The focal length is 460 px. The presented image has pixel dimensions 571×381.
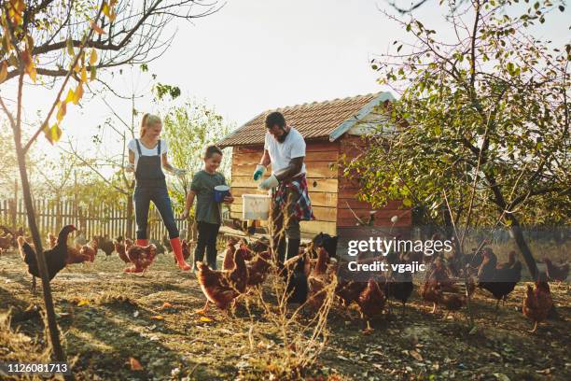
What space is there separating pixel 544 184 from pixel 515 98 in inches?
42.9

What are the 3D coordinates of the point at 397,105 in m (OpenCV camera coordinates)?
(1.31, -0.99, 5.34)

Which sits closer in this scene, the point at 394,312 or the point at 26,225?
the point at 394,312

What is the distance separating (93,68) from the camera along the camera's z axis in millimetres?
2434

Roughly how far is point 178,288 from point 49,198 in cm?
1085

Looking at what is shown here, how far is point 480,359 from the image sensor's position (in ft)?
12.1

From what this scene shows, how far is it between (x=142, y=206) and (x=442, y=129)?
3.61 meters

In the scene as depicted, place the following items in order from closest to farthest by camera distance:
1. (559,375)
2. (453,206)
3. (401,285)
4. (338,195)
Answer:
(559,375) < (401,285) < (453,206) < (338,195)

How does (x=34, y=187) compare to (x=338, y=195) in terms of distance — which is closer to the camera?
(x=338, y=195)

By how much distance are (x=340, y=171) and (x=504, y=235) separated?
4.56 m

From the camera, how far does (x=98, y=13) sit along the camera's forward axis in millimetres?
2510

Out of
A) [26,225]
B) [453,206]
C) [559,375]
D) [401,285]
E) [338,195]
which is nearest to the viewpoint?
[559,375]

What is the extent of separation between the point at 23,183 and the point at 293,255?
293 cm

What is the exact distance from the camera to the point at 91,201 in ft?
45.3

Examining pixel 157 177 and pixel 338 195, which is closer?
pixel 157 177

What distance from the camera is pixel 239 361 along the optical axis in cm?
320

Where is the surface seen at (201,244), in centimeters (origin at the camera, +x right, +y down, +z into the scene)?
(-106, 68, 581)

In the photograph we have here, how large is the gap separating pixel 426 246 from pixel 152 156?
13.2 ft

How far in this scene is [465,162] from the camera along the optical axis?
488 centimetres

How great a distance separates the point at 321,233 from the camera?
5.83m

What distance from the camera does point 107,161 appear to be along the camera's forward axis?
11352 millimetres

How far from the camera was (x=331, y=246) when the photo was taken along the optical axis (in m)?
5.60

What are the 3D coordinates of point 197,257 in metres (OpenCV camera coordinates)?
(-1.12, 0.85, 5.80)
